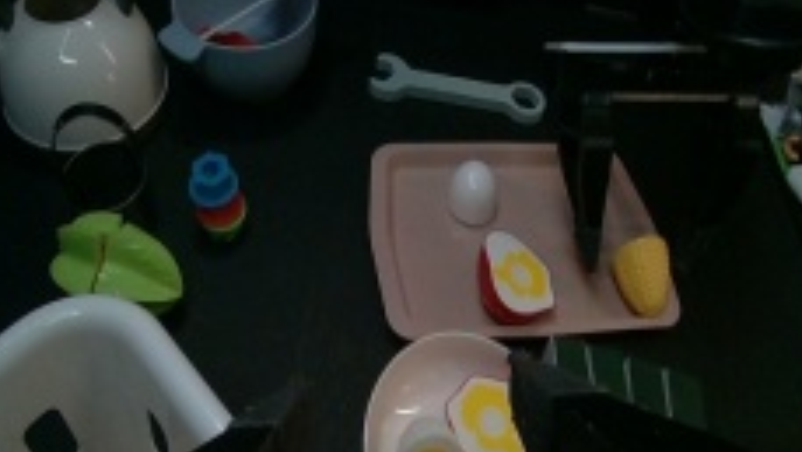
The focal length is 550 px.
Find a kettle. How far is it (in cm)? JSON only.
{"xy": [75, 36], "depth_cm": 39.9}
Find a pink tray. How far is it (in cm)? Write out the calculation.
Position in the image: (425, 261)
Endpoints: (520, 145), (525, 334)
Span in pixels = sqrt((525 - 520)^2 + (334 - 145)^2) = 189 px
Real span: about 14.4 cm
Distance from the camera = focal length * real span / span in pixels = 550 * 14.4 / 189 = 41.9 cm
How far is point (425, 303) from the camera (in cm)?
38.7
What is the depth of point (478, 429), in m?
0.311
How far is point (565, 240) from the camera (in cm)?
42.9
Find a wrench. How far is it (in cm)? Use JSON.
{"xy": [523, 103], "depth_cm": 50.4}
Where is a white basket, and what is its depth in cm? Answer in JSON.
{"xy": [78, 401], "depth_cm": 23.7}
